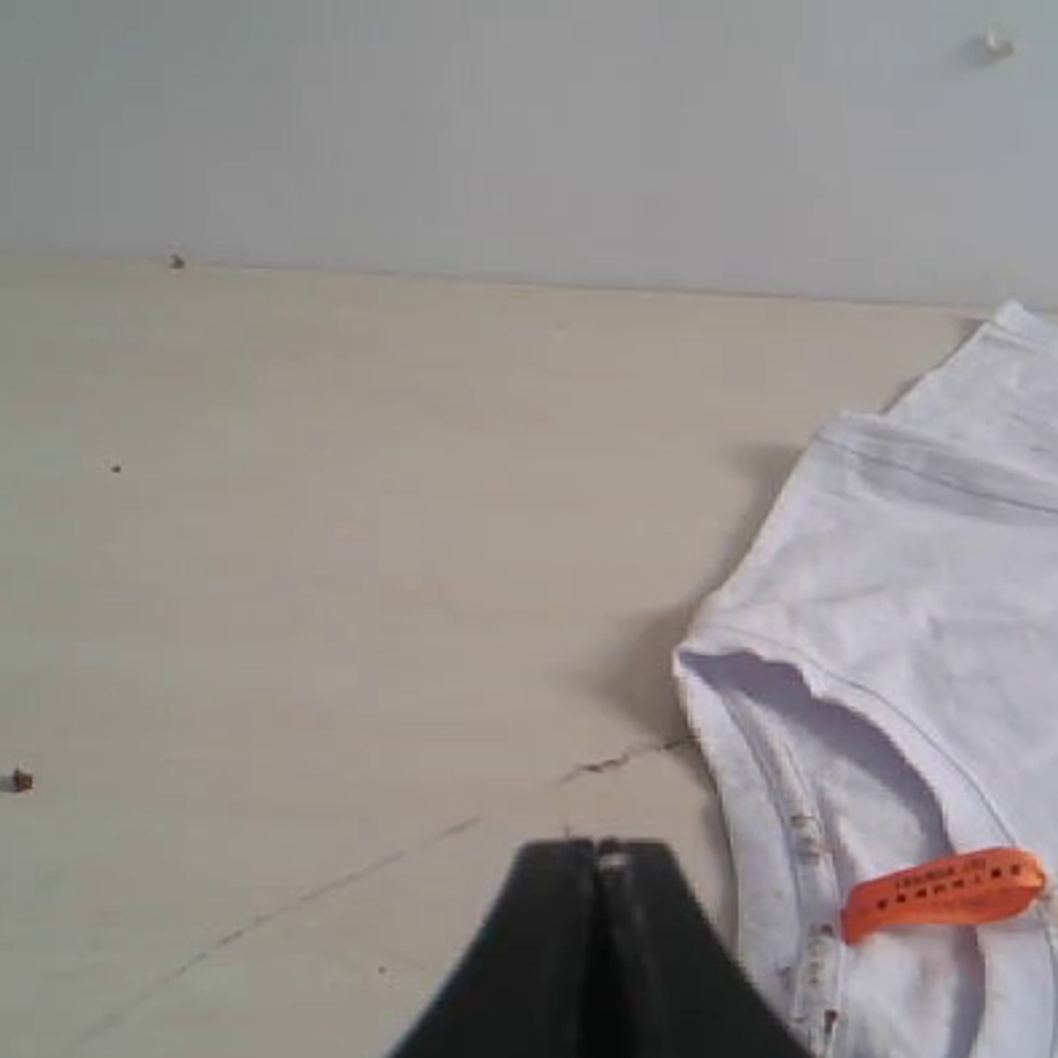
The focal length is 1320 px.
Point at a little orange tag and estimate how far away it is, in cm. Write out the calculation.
Location: (946, 890)
Opposite edges: (840, 908), (1045, 877)
Span in pixels = √((1045 − 840)² + (908 − 877)²) = 207 px
Real span ≈ 5.0 cm
Depth = focal length × real span ÷ span in pixels = 1320 × 5.0 ÷ 207 = 31.9 cm
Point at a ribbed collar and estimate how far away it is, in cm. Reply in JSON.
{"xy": [731, 777], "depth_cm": 38.2}
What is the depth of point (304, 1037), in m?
0.306
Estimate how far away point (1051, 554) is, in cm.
48.5
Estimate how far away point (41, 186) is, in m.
0.658
